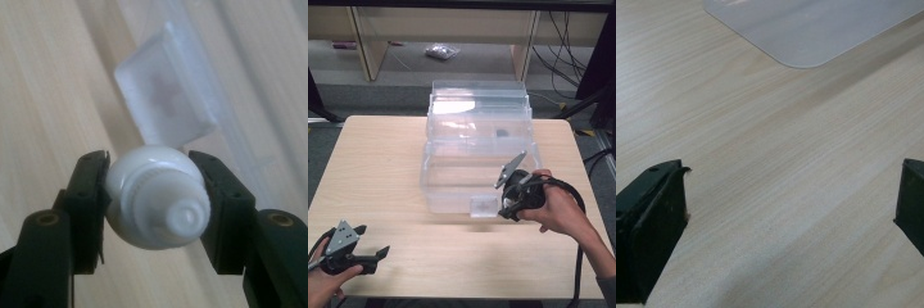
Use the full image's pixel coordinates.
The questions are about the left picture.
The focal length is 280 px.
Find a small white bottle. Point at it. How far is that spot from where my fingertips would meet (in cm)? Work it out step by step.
Where the fingertips would meet: pixel (142, 170), depth ~ 11.2 cm
Small white bottle: pixel (154, 195), depth ~ 7.2 cm
Ahead = object depth - fingertip depth = 7.2 - 11.2 = -4.0 cm
Right of the fingertips ~ 0.0 cm
Down from the fingertips ~ 0.4 cm
Distance = sqrt(ahead**2 + right**2 + down**2) = sqrt((-4.0)**2 + 0.0**2 + 0.4**2) = 4.0 cm
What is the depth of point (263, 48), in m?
0.261
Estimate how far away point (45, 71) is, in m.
0.242
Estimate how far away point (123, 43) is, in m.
0.250
